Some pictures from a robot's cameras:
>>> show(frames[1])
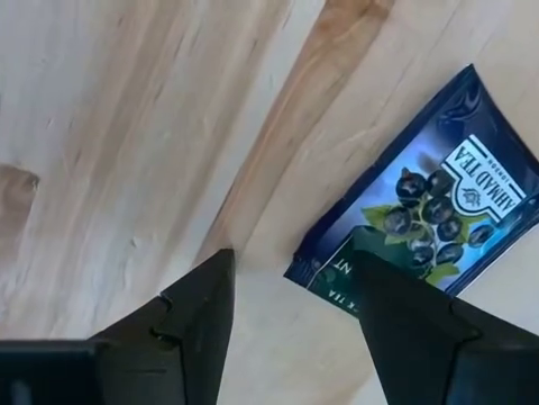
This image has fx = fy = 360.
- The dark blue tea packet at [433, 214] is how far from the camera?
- approx. 10.2 cm
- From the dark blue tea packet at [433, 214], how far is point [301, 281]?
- approx. 4.2 cm
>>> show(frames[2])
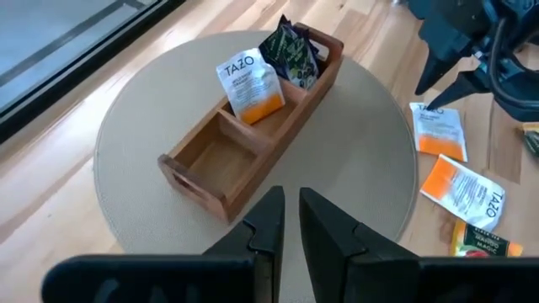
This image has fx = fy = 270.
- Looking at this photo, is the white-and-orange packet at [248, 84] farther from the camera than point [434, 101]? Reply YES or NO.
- NO
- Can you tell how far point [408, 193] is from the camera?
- approx. 30.7 cm
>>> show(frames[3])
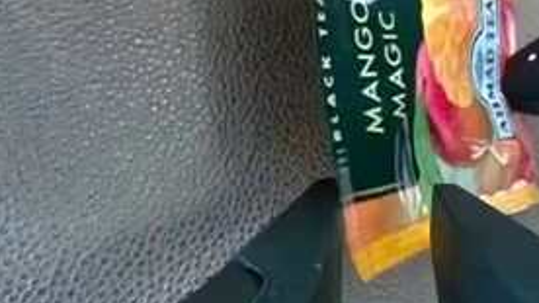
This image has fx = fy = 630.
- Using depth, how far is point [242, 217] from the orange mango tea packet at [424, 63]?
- approx. 4.6 cm
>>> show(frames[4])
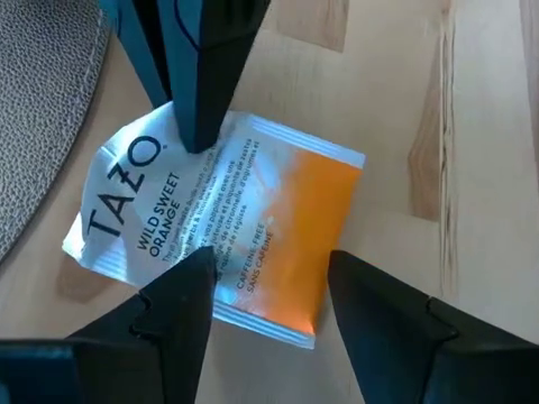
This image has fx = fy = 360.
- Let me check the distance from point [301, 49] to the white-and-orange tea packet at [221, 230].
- approx. 7.6 cm
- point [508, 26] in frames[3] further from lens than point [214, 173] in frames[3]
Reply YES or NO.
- YES
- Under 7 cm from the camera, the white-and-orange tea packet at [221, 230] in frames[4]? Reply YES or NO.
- NO
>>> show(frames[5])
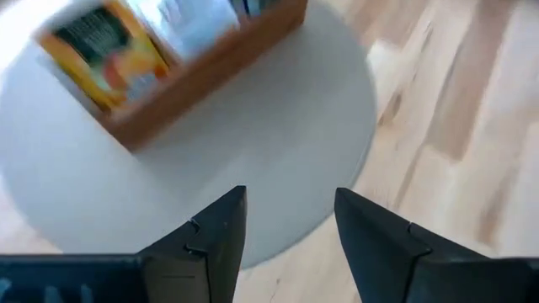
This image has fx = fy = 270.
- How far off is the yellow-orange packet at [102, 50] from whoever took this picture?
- approx. 21.7 cm
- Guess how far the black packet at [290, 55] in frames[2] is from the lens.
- approx. 31.5 cm
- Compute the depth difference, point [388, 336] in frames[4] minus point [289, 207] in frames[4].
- approx. -3.8 cm
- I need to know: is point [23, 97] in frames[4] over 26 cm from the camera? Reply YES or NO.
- NO
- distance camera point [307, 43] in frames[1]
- approx. 7.9 cm
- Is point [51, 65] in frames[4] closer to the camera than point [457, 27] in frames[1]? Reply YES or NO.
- NO
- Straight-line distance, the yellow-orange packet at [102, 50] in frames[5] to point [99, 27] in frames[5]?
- approx. 1.7 cm
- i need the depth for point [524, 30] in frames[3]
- approx. 14.2 cm
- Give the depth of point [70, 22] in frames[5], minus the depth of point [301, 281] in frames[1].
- 9.5 cm
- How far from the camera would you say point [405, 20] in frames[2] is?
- approx. 47.8 cm
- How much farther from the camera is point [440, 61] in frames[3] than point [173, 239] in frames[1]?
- 3.0 cm
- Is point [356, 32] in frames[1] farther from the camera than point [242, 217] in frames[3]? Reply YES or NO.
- NO
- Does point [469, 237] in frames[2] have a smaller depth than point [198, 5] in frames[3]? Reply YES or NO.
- NO
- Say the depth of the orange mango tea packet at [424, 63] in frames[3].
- approx. 12.1 cm
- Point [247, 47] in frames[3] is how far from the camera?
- approx. 11.3 cm
